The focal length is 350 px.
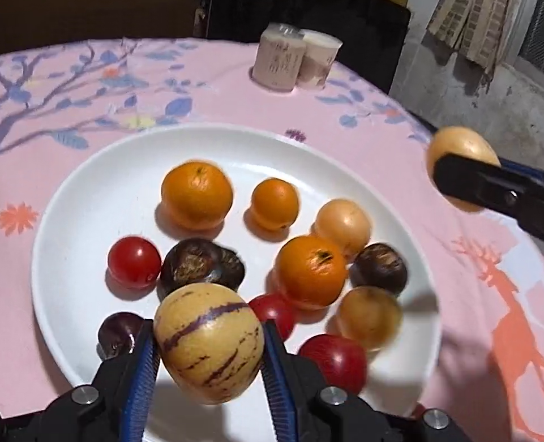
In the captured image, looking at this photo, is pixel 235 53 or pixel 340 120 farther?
pixel 235 53

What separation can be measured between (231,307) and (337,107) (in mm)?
456

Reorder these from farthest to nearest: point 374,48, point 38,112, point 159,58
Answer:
point 374,48, point 159,58, point 38,112

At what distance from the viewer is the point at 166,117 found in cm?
35.0

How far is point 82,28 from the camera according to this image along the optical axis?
0.949 metres

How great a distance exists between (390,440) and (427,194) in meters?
0.354

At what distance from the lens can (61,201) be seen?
18.0cm

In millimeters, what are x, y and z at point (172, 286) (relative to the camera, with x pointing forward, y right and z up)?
(178, -53, -35)

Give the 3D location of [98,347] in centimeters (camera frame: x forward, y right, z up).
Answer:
(14.5, -8.2, -6.1)

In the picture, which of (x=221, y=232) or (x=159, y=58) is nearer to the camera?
(x=221, y=232)

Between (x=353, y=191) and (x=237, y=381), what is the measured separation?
0.221 m

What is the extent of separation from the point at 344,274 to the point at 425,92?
1707 mm

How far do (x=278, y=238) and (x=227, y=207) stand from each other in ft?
0.162

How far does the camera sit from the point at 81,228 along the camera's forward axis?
0.617 feet

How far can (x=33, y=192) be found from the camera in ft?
0.715

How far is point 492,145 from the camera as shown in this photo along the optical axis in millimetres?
1313

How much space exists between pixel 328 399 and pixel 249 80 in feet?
1.586

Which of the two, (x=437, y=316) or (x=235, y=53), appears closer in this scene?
(x=437, y=316)

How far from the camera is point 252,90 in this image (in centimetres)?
46.3

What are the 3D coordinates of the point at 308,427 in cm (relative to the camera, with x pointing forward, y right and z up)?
(6.7, 1.0, -4.5)

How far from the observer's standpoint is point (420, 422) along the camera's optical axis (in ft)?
0.217

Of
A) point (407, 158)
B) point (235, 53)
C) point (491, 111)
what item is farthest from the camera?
point (491, 111)

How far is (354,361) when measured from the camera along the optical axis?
0.156 metres
